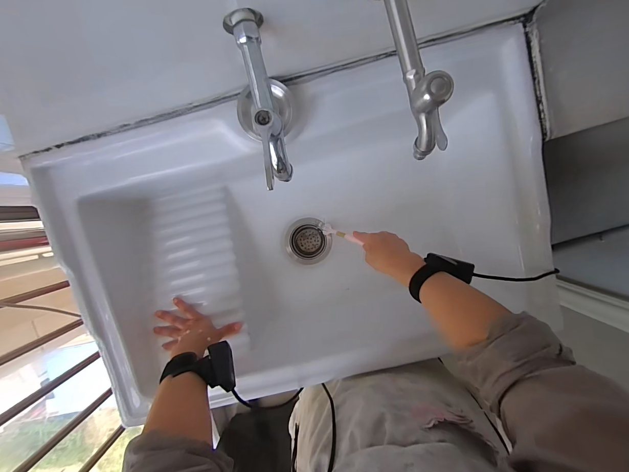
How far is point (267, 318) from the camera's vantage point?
0.631 m

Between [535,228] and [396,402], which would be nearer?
[396,402]

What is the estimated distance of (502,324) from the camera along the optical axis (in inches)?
11.72

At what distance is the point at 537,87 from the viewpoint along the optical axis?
0.444 m

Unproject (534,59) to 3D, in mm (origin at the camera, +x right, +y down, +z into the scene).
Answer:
(333, -267, 439)

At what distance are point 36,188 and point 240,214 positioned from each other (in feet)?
1.106

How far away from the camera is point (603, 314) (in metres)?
0.683

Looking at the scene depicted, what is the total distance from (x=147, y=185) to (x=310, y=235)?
383 mm

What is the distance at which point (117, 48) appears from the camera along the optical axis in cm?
134.4

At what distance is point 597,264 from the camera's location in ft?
2.234

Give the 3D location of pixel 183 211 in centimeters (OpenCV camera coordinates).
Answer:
(-31.6, -6.0, 69.8)

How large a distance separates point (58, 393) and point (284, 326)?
647mm

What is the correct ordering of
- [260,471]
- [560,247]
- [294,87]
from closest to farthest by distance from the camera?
[294,87], [560,247], [260,471]

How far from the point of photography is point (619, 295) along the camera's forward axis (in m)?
0.653

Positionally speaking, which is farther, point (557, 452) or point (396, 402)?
point (396, 402)

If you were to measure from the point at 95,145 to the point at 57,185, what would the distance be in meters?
0.103

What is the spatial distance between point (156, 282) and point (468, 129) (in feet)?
2.253

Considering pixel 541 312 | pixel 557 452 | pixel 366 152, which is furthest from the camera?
pixel 366 152

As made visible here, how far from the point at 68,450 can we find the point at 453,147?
1124 mm

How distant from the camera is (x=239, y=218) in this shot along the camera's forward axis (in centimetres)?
63.3

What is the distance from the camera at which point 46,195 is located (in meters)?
0.485

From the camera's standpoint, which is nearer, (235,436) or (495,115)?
(495,115)

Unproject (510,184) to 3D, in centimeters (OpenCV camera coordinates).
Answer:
(33.1, -8.7, 49.0)
